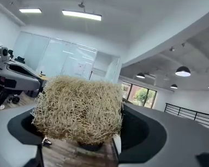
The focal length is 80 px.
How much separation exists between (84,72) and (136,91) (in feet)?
19.02

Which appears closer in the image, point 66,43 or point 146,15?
point 146,15

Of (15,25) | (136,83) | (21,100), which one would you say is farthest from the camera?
(136,83)

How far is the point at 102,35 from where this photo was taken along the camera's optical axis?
298.6 cm

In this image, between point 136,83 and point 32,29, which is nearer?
point 32,29

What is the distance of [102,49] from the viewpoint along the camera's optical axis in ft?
10.01

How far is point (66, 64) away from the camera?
2908 mm

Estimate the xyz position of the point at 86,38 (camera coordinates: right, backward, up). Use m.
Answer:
(-0.652, -2.923, 1.798)

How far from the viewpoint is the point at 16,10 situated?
1.44 metres

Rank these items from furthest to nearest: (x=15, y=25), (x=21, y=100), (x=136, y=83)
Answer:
(x=136, y=83) > (x=15, y=25) > (x=21, y=100)

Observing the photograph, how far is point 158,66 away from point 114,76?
4293mm

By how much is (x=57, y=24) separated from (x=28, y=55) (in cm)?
202.3

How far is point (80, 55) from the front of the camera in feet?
9.72

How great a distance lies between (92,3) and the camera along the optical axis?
192.0 cm

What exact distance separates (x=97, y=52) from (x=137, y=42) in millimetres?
1530

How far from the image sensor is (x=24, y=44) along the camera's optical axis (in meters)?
2.47

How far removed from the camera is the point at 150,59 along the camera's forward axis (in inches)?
202.01

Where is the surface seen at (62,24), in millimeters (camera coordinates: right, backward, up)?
(-1769, -2678, 2541)

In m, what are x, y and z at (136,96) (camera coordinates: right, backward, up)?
(2.795, -7.524, -1.223)

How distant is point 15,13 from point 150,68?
8923 millimetres

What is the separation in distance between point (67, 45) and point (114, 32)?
2.05 m

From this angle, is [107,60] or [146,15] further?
[107,60]

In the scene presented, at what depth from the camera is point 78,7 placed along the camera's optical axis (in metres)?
1.97
